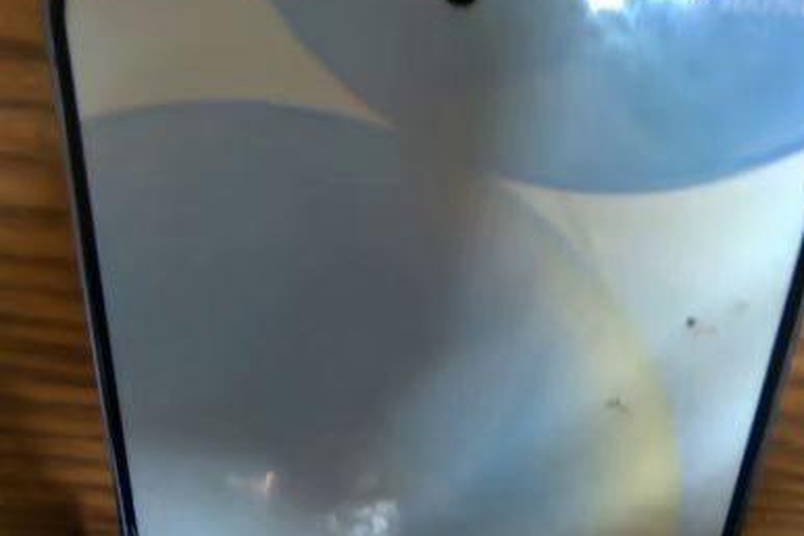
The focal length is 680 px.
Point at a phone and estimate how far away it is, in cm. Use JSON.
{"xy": [457, 186], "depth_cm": 6.5}
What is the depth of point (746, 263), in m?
0.068
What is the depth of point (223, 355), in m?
0.073
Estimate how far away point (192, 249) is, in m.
0.069
